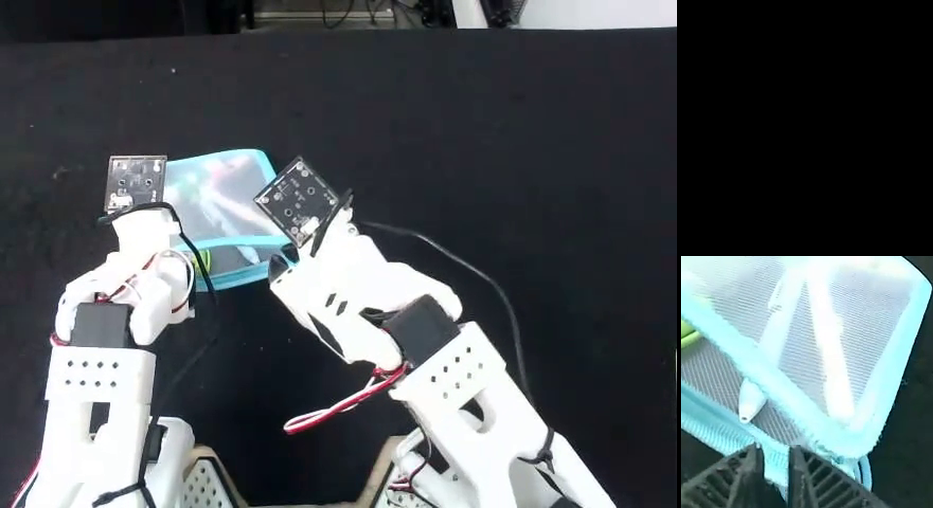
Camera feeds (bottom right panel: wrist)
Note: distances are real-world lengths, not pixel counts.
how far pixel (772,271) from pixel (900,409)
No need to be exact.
Just about 119 mm.
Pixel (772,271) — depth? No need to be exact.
Roughly 276 mm.
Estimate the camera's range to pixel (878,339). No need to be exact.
Roughly 270 mm from the viewpoint.
